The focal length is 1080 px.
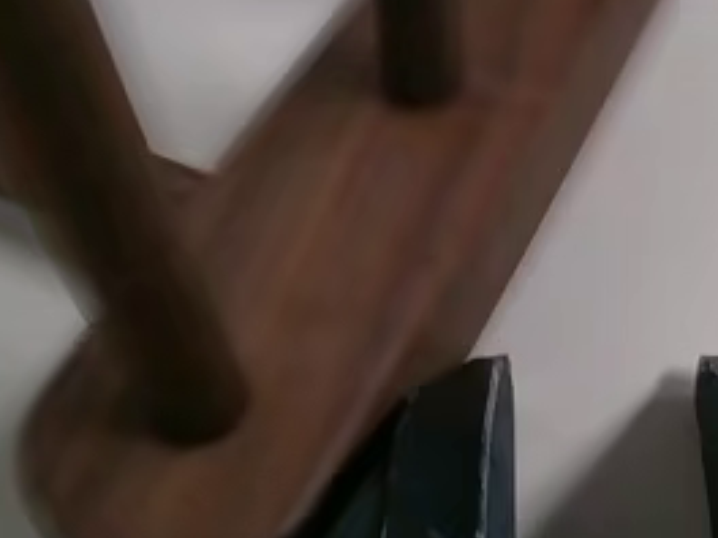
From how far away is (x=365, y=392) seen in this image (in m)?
0.09

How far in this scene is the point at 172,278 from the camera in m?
0.07

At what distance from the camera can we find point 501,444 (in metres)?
0.09

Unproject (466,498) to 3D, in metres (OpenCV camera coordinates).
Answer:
(0.007, 0.015, 0.071)

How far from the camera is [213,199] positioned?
101 mm

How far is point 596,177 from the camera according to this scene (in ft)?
0.39

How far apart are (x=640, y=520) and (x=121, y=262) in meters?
0.05

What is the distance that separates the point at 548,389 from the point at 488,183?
2.2cm

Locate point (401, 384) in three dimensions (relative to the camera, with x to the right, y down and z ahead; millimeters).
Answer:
(4, 10, 89)

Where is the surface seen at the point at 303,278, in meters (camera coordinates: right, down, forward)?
(-0.005, 0.001, 0.094)

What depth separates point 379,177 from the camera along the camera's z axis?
10.0 centimetres

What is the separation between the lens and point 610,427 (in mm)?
102

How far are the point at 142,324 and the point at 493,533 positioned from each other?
0.03 meters

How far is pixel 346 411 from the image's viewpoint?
0.09 meters

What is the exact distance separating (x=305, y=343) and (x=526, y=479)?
0.03 metres

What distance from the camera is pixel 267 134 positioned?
0.343ft
